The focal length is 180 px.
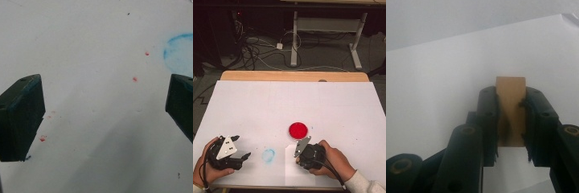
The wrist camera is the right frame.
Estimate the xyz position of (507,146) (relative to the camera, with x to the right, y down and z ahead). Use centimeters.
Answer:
(1.2, 2.4, 9.0)

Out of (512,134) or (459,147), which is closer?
(459,147)

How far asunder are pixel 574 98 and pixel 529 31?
5.3 centimetres

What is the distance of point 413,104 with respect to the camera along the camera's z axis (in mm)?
115

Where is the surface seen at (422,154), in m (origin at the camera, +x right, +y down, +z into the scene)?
(-0.035, 0.035, 0.112)

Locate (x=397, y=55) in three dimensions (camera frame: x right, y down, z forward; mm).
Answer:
(-53, -26, 119)

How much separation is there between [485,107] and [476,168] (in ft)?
0.102

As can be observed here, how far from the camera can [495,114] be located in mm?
75

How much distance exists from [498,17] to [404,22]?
0.061 m

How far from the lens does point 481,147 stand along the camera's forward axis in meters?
0.064

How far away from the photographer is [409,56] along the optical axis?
0.119 m

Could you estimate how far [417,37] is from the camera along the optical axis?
0.121 metres

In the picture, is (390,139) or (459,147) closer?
(459,147)

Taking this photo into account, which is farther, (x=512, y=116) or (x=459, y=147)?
(x=512, y=116)

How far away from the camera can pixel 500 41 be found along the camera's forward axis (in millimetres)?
121

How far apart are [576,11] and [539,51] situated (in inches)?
1.64

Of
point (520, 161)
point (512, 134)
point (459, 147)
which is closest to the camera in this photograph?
point (459, 147)

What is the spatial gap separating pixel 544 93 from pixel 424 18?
0.092 m

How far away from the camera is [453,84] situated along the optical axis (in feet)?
0.384

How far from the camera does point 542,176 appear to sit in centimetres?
11.1

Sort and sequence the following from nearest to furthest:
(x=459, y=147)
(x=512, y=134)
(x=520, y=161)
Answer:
(x=459, y=147), (x=512, y=134), (x=520, y=161)

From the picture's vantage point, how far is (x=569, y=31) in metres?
0.123
